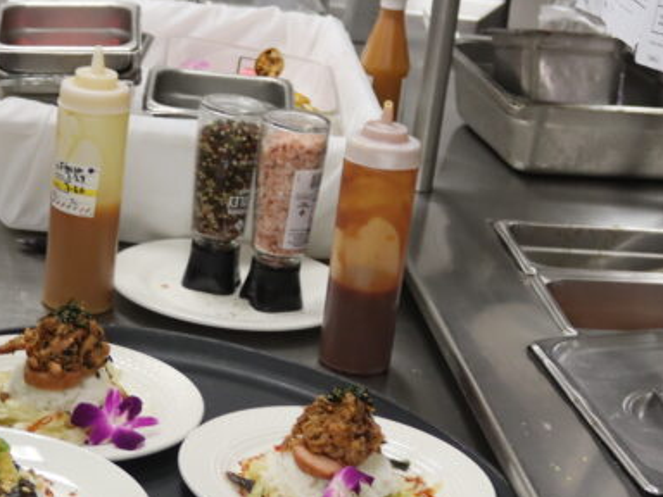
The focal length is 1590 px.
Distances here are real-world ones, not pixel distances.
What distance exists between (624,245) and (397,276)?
621 millimetres

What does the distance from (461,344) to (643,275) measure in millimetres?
392

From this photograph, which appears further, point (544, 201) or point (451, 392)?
point (544, 201)

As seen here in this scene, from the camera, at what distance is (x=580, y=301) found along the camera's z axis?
2348 millimetres

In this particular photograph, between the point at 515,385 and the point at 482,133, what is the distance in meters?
0.99

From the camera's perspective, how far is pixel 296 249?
2.14 meters

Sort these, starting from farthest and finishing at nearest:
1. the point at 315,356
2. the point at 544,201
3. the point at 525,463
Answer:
the point at 544,201 → the point at 315,356 → the point at 525,463

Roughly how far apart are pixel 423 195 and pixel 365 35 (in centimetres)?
91

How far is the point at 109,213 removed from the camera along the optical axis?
2.08 m

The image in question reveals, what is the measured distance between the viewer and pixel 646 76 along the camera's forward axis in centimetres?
293

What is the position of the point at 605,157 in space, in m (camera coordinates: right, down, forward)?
(0.47, -0.16, 2.76)

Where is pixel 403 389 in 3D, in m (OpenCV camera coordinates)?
(0.09, 0.18, 2.04)

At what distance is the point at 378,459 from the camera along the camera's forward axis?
172 cm

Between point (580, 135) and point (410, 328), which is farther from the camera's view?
point (580, 135)

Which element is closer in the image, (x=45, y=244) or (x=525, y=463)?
(x=525, y=463)

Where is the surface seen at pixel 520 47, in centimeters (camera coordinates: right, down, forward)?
(35, -37, 296)

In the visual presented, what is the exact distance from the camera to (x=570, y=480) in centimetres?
177

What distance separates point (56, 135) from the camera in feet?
6.97

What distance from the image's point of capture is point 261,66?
8.97ft

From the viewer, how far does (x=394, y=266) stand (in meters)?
2.01

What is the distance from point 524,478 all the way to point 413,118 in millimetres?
1268

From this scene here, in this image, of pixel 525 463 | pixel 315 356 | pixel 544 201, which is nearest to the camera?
pixel 525 463

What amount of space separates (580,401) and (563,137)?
0.89 meters
